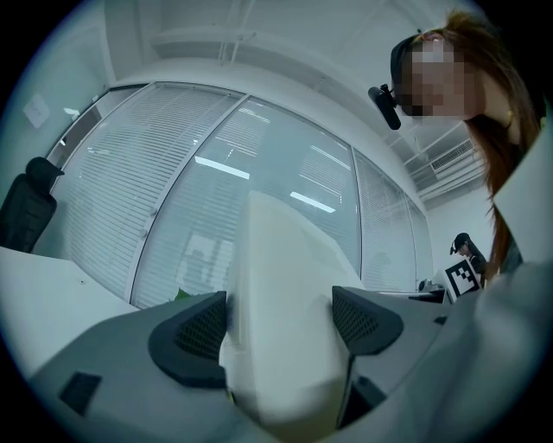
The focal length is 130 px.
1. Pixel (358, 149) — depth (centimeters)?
That's 103.5 centimeters.
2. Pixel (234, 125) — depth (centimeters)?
That's 65.7 centimeters.
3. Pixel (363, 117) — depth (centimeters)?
That's 144.3 centimeters.
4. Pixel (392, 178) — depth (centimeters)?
That's 117.8 centimeters.
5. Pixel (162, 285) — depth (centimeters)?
That's 34.9 centimeters.
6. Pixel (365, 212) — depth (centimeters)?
That's 82.0 centimeters.
